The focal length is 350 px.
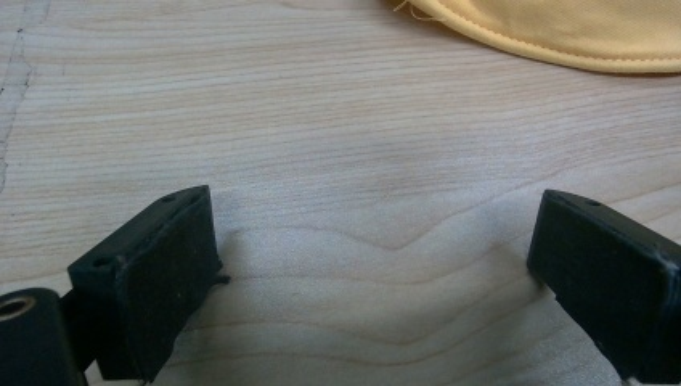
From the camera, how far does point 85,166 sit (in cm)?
11.1

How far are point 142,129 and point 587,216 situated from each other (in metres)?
0.130

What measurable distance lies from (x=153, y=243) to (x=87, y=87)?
0.096 meters

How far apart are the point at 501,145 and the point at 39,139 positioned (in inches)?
6.08

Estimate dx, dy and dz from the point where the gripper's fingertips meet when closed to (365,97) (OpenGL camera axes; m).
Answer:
(-0.001, 0.042, -0.011)

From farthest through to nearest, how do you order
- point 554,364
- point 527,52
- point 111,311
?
point 527,52, point 554,364, point 111,311

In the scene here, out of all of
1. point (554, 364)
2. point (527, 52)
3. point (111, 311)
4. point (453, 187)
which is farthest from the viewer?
point (527, 52)

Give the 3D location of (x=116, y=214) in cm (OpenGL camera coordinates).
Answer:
(-6.8, -0.6, -10.4)

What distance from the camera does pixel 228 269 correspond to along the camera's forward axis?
0.098m

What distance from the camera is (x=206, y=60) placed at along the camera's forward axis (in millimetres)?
131

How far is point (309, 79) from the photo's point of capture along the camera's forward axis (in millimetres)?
128

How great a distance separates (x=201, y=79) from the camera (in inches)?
5.01

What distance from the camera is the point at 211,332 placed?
9.1cm

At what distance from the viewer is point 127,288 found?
0.191ft

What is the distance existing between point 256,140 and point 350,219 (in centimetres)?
4.2

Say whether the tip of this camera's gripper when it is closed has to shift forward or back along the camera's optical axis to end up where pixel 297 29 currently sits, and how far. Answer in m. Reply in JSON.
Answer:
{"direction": "forward", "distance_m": 0.025}

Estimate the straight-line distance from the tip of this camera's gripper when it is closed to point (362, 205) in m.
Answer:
0.009

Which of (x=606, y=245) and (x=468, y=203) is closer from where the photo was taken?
(x=606, y=245)

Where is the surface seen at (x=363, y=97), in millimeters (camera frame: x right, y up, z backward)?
(8, 34, -124)

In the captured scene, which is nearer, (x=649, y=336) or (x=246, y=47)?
(x=649, y=336)

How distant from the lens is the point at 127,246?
0.061 m

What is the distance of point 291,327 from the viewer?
91 mm

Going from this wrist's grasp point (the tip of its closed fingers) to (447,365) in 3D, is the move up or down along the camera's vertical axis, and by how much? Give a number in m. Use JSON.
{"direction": "down", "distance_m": 0.036}

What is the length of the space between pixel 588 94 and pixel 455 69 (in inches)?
1.90

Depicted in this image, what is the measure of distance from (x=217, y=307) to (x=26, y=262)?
2.25 inches

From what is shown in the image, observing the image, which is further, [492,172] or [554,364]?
[492,172]

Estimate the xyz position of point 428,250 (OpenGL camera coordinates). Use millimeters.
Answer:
(25, -16, -101)
